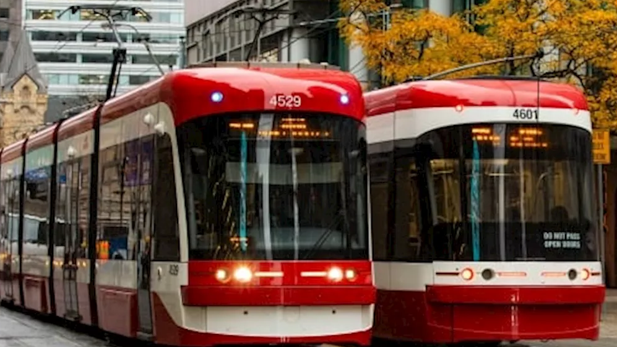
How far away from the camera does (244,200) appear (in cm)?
1625

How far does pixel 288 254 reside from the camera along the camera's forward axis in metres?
16.2

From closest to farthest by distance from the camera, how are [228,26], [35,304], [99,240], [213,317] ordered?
1. [213,317]
2. [99,240]
3. [35,304]
4. [228,26]

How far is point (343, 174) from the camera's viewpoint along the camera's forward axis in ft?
54.7

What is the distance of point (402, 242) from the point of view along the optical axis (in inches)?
726

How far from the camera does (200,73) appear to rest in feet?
55.5

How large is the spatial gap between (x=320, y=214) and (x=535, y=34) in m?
15.4

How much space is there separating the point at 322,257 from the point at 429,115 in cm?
268

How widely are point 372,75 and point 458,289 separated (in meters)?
30.6

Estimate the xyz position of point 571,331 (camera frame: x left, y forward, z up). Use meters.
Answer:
(-3.19, 17.54, -1.92)

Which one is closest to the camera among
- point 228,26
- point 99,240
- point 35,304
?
point 99,240

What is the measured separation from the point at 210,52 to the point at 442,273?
50.7 m

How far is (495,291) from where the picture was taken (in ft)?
56.9

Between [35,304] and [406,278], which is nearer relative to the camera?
[406,278]

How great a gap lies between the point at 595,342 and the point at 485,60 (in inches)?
464

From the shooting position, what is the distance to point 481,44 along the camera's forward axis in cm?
3219

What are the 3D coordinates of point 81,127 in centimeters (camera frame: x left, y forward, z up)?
(352, 2246, 71)

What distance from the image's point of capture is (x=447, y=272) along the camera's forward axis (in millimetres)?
17518

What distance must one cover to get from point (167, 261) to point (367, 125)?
14.1 ft

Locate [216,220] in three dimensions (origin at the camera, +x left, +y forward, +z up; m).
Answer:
(1.02, 16.21, -0.53)

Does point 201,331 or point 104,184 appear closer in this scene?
point 201,331

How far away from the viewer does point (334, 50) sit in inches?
2169
